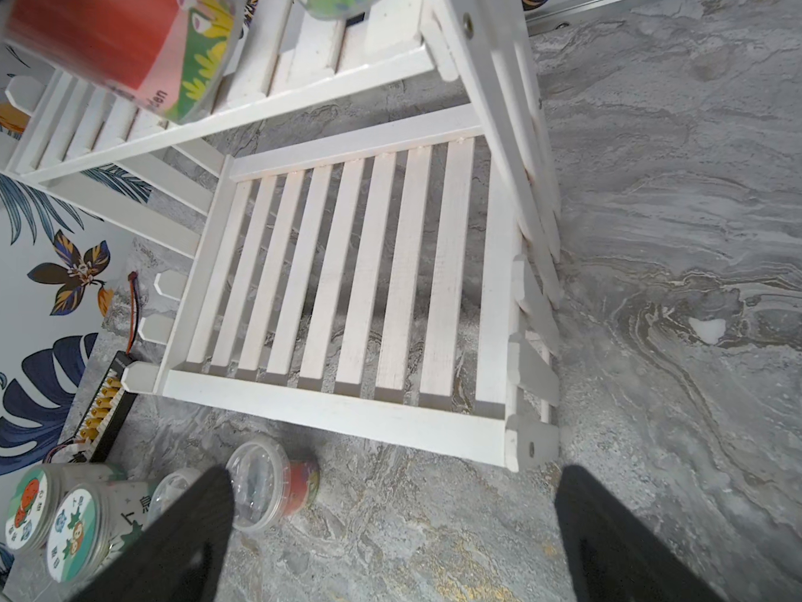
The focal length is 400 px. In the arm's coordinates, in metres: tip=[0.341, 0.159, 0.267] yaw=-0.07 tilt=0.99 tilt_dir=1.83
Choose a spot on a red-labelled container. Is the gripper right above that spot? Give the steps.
Red-labelled container: at (125, 22)
Spot straight below the gripper: (547, 478)
Offset right in the image ≈ -0.077 m
Offset up in the image ≈ 0.131 m
Image right, in the arm's axes = (cos(yaw), sin(yaw)) = (cos(-0.07), sin(-0.07)) = (0.998, -0.070)
Image up, in the arm's axes = (-sin(yaw), cos(yaw)) = (0.070, 0.998)
Move = offset right × image right + offset up × image up = -0.077 × (0.998, -0.070) + 0.131 × (0.070, 0.998) = (-0.068, 0.136) m
Target = tip + move = (0.341, 0.159) + (-0.068, 0.136) = (0.273, 0.295) m
Length of the move = √((-0.068)² + 0.136²) = 0.152 m
Lined up (within 0.02 m)? 0.152 ≥ 0.02, so no
